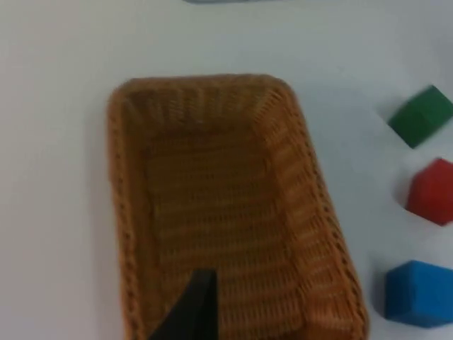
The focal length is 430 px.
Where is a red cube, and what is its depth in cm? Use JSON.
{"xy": [429, 201], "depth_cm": 46.7}
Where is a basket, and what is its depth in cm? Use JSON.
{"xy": [217, 183], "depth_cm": 45.4}
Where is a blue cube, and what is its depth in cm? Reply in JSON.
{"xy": [419, 287], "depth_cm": 40.4}
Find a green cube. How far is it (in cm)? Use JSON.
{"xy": [428, 110], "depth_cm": 50.5}
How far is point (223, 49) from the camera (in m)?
0.557
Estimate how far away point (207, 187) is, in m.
0.450
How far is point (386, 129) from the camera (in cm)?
54.6
